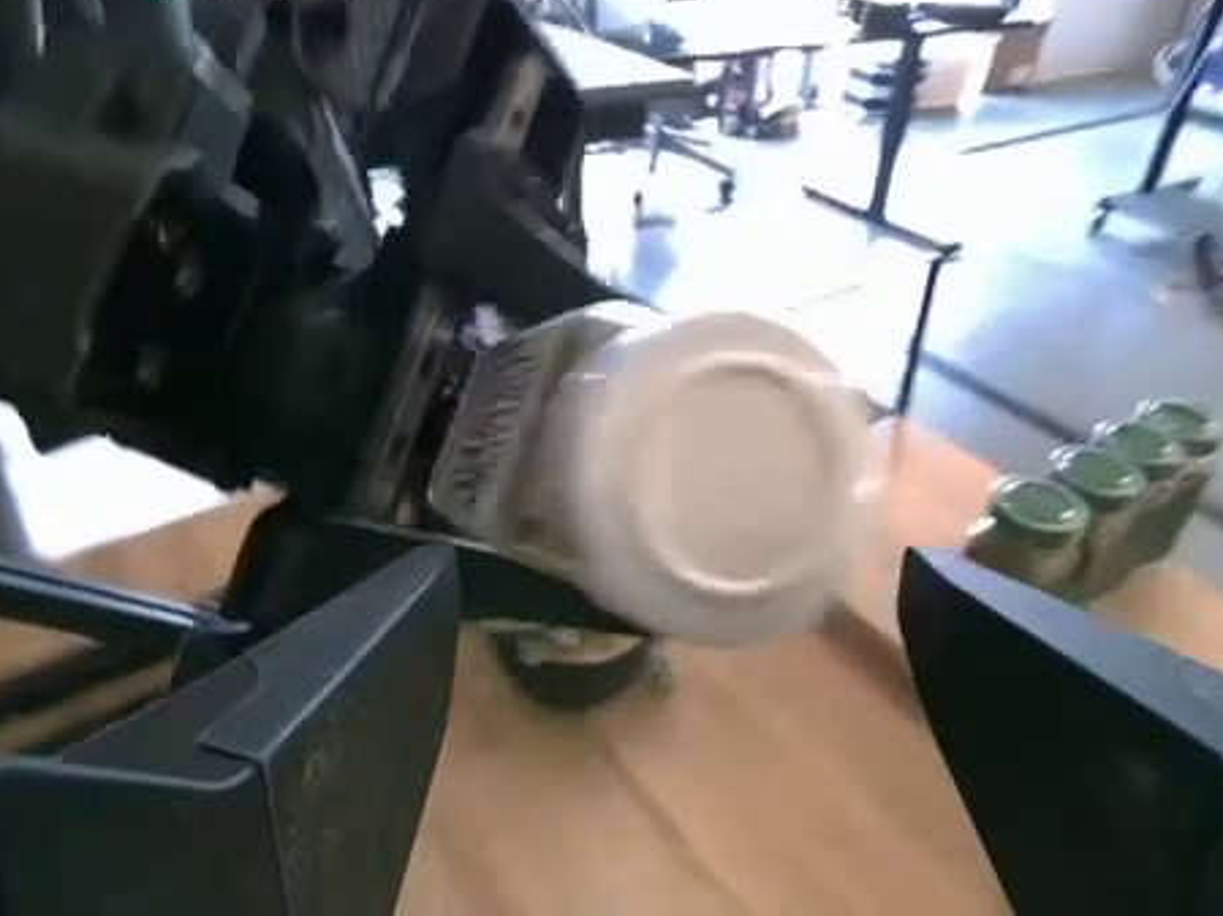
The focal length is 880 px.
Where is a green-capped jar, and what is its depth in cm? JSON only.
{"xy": [1028, 534], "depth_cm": 42.8}
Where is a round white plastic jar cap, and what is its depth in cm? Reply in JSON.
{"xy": [707, 430], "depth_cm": 13.8}
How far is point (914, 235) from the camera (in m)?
2.93
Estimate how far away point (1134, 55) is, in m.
4.54
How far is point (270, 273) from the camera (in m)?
0.19
